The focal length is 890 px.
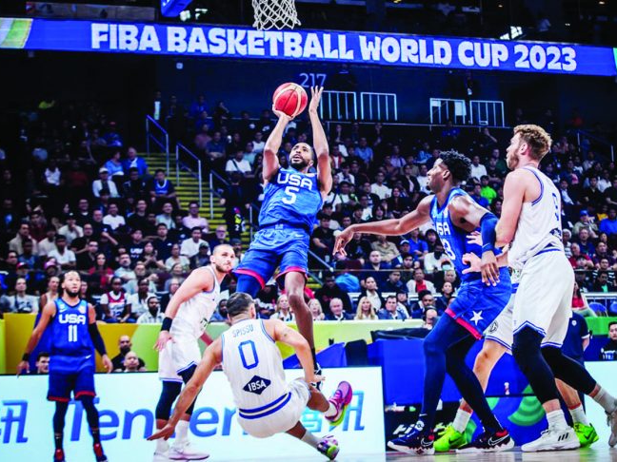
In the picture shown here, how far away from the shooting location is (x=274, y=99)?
8.18 metres

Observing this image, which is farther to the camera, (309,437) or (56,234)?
(56,234)

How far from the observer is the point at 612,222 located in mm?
20247

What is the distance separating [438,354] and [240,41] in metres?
12.9

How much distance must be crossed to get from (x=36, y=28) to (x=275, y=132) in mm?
11403

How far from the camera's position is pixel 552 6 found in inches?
1032

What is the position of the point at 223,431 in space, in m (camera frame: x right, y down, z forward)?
(-0.92, 2.17, 9.67)

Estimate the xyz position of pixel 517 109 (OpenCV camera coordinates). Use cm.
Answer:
(585, -340, 2493)

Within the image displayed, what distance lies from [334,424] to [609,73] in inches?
592

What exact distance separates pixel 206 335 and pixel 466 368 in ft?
10.6

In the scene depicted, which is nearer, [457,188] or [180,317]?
[457,188]

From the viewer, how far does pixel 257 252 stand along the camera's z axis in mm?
7907

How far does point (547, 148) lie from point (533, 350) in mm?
1589

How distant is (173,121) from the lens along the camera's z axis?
20.5 m

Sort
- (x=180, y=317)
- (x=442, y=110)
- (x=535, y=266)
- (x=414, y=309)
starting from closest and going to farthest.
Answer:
(x=535, y=266) → (x=180, y=317) → (x=414, y=309) → (x=442, y=110)

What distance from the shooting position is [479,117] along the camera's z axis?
81.9ft

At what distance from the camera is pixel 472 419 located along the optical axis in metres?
10.0

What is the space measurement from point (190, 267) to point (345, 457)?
7.01 metres

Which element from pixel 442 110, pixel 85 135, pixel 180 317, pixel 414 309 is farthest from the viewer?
pixel 442 110

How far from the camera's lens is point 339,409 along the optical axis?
7.92 meters

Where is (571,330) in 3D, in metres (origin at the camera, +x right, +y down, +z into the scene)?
(2.87, 1.09, 9.70)

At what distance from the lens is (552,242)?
6596 mm

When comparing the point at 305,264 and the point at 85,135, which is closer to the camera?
the point at 305,264
